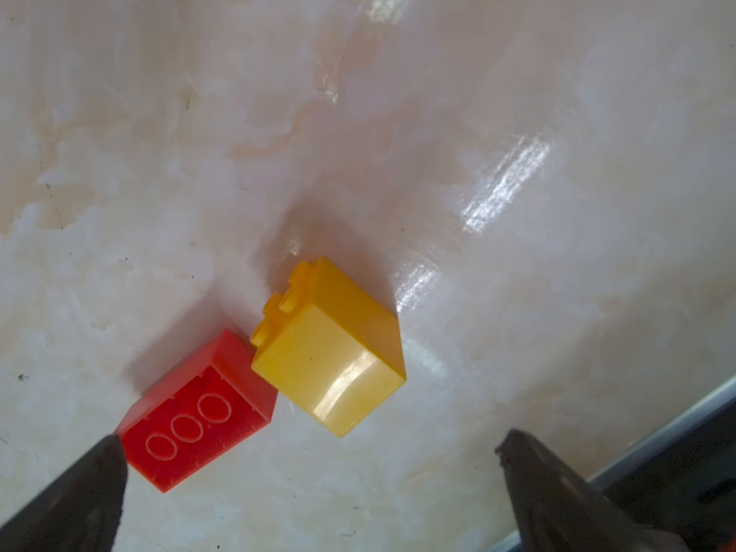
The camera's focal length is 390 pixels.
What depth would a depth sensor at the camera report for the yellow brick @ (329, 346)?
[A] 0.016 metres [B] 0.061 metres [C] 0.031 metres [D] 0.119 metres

D

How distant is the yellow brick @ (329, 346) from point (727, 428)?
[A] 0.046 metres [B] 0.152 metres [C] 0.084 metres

B

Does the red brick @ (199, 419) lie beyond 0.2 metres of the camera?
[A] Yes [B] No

B

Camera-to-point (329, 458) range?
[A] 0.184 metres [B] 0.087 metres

A

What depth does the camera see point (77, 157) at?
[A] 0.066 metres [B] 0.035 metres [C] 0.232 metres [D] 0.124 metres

D

